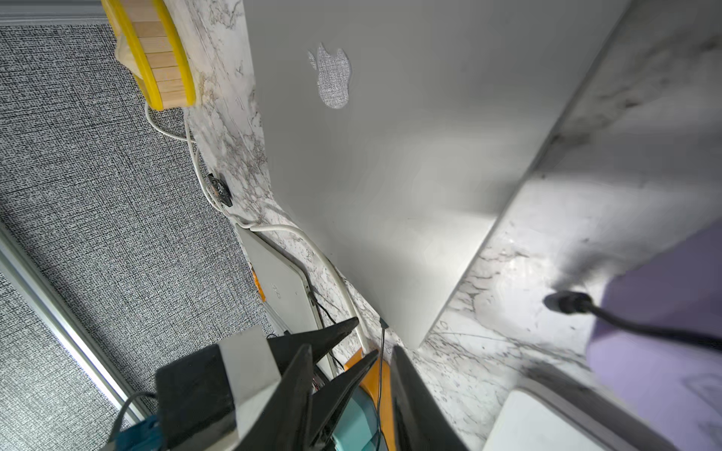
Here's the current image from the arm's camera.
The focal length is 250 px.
distance the spot at (x=554, y=92) and the spot at (x=210, y=30)
Report lengths in millimetres. A rough figure will do. Write numbers in words.

three hundred thirty-eight millimetres

distance the spot at (x=413, y=267) and the spot at (x=448, y=176)
Report lengths in millimetres. A rough figure will do. Write numbers in words.

sixty-two millimetres

distance the spot at (x=485, y=50) and the spot at (x=455, y=52)
Report lengths in millimetres. A rough figure will do. Write numbers in words.

ten millimetres

is the spot at (x=448, y=176) further away than 300 millimetres from cam
Return a boolean.

false

Which object has the greater depth, the spot at (x=210, y=30) or the spot at (x=413, y=267)?

the spot at (x=210, y=30)

i need the depth for the spot at (x=485, y=50)
Report lengths in millimetres. A rough figure will do. Write numbers in words.

eighty-three millimetres

